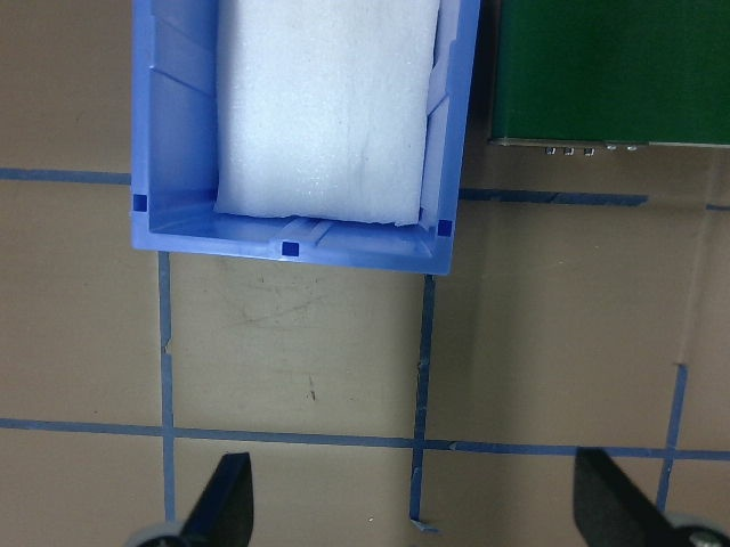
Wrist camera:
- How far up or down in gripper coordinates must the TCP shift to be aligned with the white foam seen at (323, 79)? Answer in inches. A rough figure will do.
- Shift 7 in up.
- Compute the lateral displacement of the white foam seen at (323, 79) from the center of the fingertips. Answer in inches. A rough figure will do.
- Should be 2 in left.
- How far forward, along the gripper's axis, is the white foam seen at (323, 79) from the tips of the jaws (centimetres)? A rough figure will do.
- Still 27 cm.
